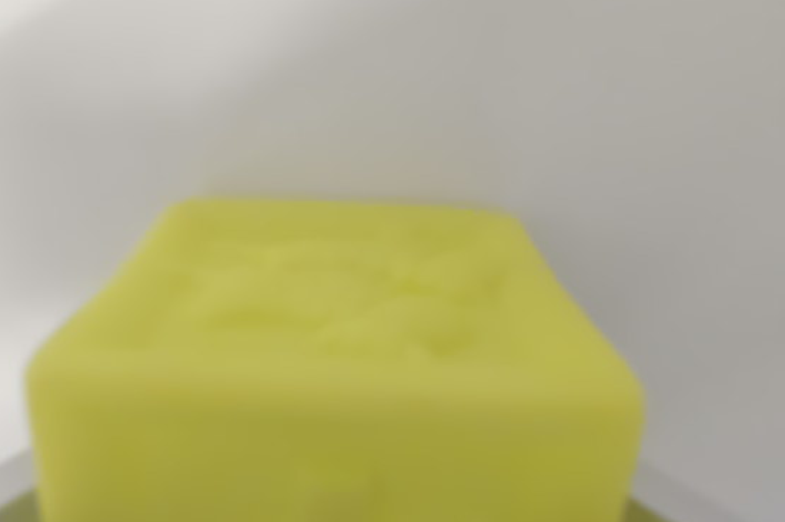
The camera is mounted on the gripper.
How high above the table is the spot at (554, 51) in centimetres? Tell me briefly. Its height is 0.0 cm.
